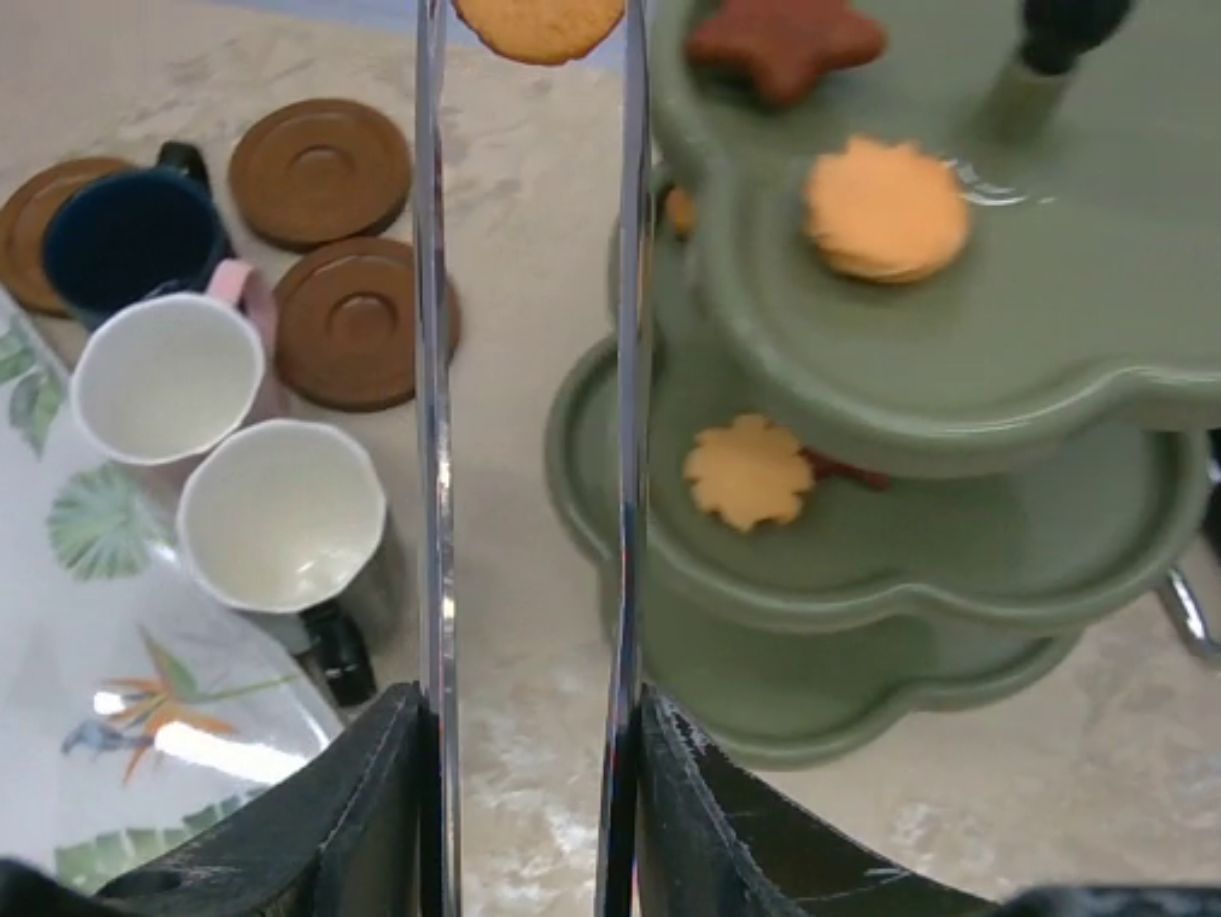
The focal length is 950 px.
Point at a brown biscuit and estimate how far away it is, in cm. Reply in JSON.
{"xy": [787, 47], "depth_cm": 24.7}
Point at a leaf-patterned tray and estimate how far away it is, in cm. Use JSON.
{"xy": [63, 710], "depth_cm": 45.9}
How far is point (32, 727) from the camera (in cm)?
45.6
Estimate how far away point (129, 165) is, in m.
0.57
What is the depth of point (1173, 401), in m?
0.23
